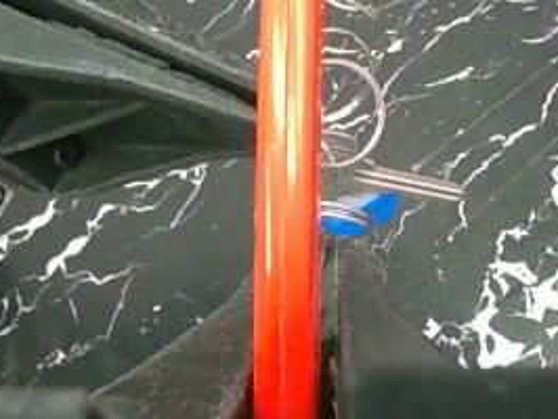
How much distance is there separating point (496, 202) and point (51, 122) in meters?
0.252

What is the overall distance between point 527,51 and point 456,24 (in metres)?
0.045

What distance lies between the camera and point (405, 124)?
0.439m

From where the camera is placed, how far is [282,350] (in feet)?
0.266

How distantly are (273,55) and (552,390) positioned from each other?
5.3 centimetres

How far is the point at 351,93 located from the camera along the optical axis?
1.507 ft

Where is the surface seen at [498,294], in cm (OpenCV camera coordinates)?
(10.4, 4.0, 38.5)

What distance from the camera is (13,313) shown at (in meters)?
0.487

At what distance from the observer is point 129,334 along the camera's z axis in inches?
17.79

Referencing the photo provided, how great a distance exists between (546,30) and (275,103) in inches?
15.16

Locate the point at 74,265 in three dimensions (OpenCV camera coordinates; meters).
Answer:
(-0.115, 0.031, 0.484)

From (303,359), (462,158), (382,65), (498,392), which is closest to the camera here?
(498,392)

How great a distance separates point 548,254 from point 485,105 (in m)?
0.089

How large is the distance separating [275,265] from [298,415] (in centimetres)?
1.4

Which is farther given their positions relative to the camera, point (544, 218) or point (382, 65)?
point (382, 65)

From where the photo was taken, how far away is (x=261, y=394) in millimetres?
81

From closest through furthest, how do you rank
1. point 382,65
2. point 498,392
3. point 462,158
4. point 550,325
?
point 498,392, point 550,325, point 462,158, point 382,65

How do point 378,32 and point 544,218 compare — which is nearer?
point 544,218

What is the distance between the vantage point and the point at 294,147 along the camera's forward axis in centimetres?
8.2

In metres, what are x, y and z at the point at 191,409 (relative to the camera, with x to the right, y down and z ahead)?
(-0.008, 0.018, 0.078)

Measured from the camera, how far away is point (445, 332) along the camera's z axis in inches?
15.24

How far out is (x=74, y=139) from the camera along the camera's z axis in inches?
9.05
